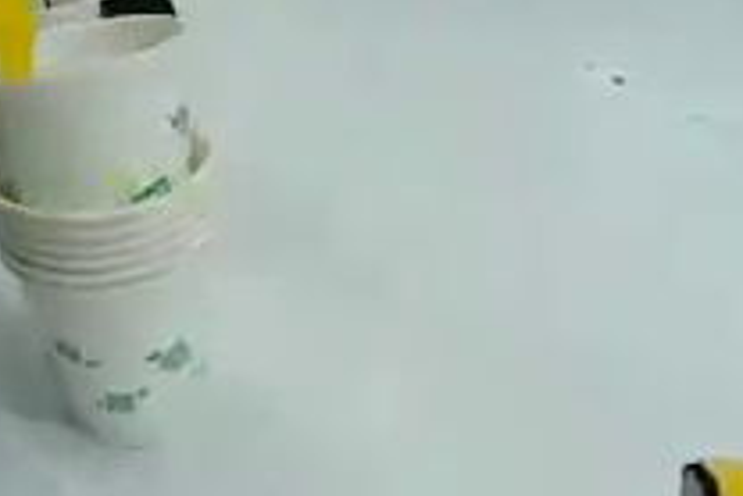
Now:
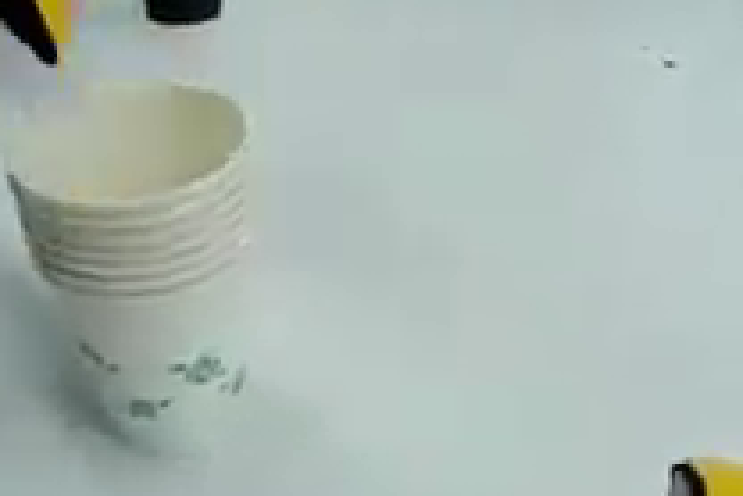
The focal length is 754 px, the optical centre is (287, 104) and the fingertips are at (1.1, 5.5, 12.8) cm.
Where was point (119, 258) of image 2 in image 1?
[96, 252]
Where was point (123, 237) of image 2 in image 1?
[99, 231]
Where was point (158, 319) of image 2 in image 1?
[135, 311]
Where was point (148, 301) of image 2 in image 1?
[125, 293]
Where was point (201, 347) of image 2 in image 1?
[177, 336]
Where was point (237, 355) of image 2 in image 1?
[205, 351]
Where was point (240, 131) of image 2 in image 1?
[207, 138]
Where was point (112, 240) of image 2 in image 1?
[88, 235]
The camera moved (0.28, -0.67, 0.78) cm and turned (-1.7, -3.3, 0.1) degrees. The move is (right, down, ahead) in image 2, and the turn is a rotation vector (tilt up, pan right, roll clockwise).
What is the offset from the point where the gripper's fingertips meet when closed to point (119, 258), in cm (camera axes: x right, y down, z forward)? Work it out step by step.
Same point in image 1: (96, 252)
Lens distortion: small
Corrected for the turn = (96, 252) rotated by (1.7, 3.3, -0.1) degrees = (143, 227)
Parallax in y = 227 − 258 = -31 px
Pixels from centre = 227 − 104 = 123 px
Depth = (focal length × move down − pixels from centre × move ahead) ÷ parallax = (754 × (-0.67) − 123 × 0.78) ÷ (-31) = (-505.18 − 95.94) ÷ (-31) = -601.12 ÷ (-31) = 19.4 cm
Right of the camera ≈ -4.5 cm
Down from the camera ≈ 4.1 cm
From the fingertips = (right, down, depth) − fingertips = (-4.5, 4.1, 19.4) − (1.1, 5.5, 12.8) = (-5.6, -1.4, 6.6) cm
Would the fingertips close on that exact spot? no
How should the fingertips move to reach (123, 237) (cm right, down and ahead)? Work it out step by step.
Same point in image 1: (99, 231)
Lens distortion: small
Corrected for the turn = (99, 231) rotated by (1.7, 3.3, -0.1) degrees = (145, 207)
Parallax in y = 207 − 237 = -30 px
Pixels from centre = 207 − 104 = 103 px
Depth = (focal length × move down − pixels from centre × move ahead) ÷ parallax = (754 × (-0.67) − 103 × 0.78) ÷ (-30) = (-505.18 − 80.34) ÷ (-30) = -585.52 ÷ (-30) = 19.5 cm
Right of the camera ≈ -4.4 cm
Down from the camera ≈ 3.5 cm
From the fingertips = (right, down, depth) − fingertips = (-4.4, 3.5, 19.5) − (1.1, 5.5, 12.8) = (-5.5, -2.0, 6.7) cm
Would the fingertips close on that exact spot? no
